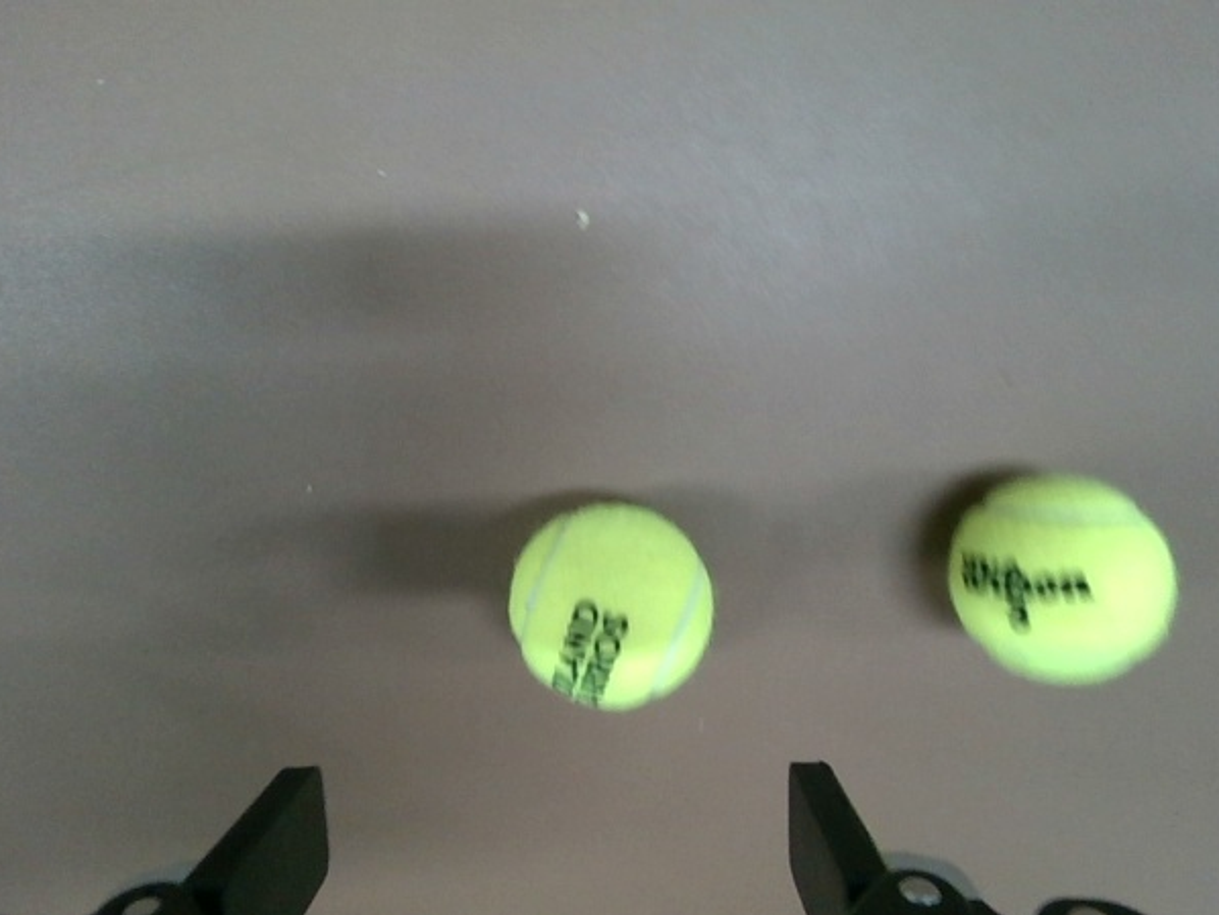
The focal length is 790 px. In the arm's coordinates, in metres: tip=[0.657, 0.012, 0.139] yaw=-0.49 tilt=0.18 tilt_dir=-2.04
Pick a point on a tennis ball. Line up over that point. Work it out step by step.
Tennis ball: pixel (612, 591)
Where the gripper would land: (570, 621)
Offset right in the image ≈ 0.013 m
Offset up in the image ≈ 0.008 m
Image right, in the arm's axes = (cos(yaw), sin(yaw)) = (cos(-0.49), sin(-0.49)) = (0.882, -0.471)
Image up, in the arm's axes = (-sin(yaw), cos(yaw)) = (0.471, 0.882)
Move = offset right · image right + offset up · image up = 0.013 · (0.882, -0.471) + 0.008 · (0.471, 0.882) = (0.015, 0.001) m
Target = tip + move = (0.657, 0.012) + (0.015, 0.001) = (0.672, 0.013) m
Length of the move = √(0.015² + 0.001²) = 0.015 m
Already lined up (within 0.02 m)? 0.015 < 0.02, so yes
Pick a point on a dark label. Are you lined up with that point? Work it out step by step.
Dark label: pixel (987, 575)
Where the gripper would land: (570, 621)
Offset right in the image ≈ 0.133 m
Offset up in the image ≈ 0.006 m
Image right, in the arm's axes = (cos(yaw), sin(yaw)) = (cos(-0.49), sin(-0.49)) = (0.882, -0.471)
Image up, in the arm's axes = (-sin(yaw), cos(yaw)) = (0.471, 0.882)
Move = offset right · image right + offset up · image up = 0.133 · (0.882, -0.471) + 0.006 · (0.471, 0.882) = (0.120, -0.057) m
Target = tip + move = (0.657, 0.012) + (0.120, -0.057) = (0.777, -0.045) m
Length of the move = √(0.120² + (-0.057)²) = 0.133 m
Lined up (within 0.02 m)? 0.133 ≥ 0.02, so no
